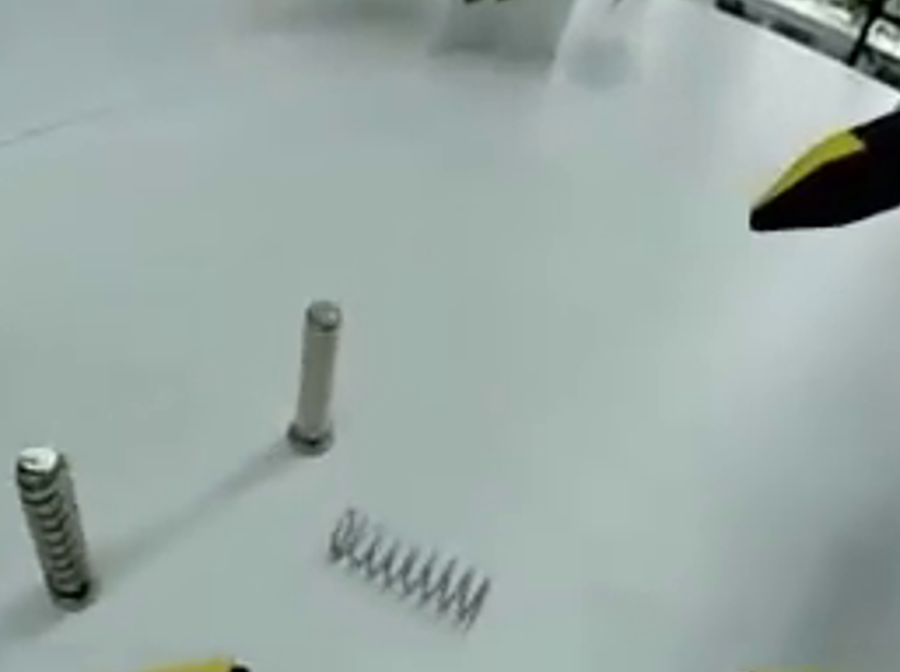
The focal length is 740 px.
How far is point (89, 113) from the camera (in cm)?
44.0
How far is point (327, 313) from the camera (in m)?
0.231
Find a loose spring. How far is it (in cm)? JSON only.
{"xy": [407, 572], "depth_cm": 22.7}
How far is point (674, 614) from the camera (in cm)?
23.6
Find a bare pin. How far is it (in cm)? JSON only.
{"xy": [316, 369], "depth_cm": 23.9}
